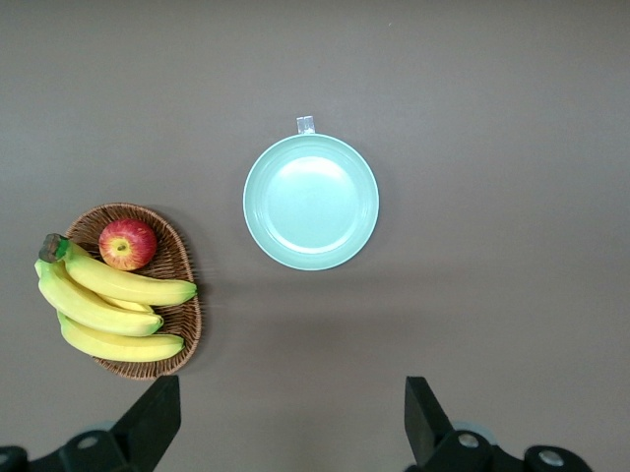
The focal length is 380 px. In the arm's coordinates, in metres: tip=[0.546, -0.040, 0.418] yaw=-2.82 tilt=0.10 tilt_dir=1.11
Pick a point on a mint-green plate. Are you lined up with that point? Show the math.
Mint-green plate: pixel (311, 191)
Going straight down, the gripper lands at: (330, 238)
Offset right in the picture ≈ -0.027 m
Offset up in the picture ≈ 0.070 m
Picture right, in the arm's axes = (cos(yaw), sin(yaw)) = (cos(-2.82), sin(-2.82)) = (-0.949, -0.316)
Picture up, in the arm's axes = (-sin(yaw), cos(yaw)) = (0.316, -0.949)
Move = offset right × picture right + offset up × picture up = -0.027 × (-0.949, -0.316) + 0.070 × (0.316, -0.949) = (0.048, -0.058) m
Target = tip + move = (0.546, -0.040) + (0.048, -0.058) = (0.594, -0.098) m
Length of the move = √(0.048² + (-0.058)²) = 0.075 m
Lined up (within 0.02 m)? 0.075 ≥ 0.02, so no
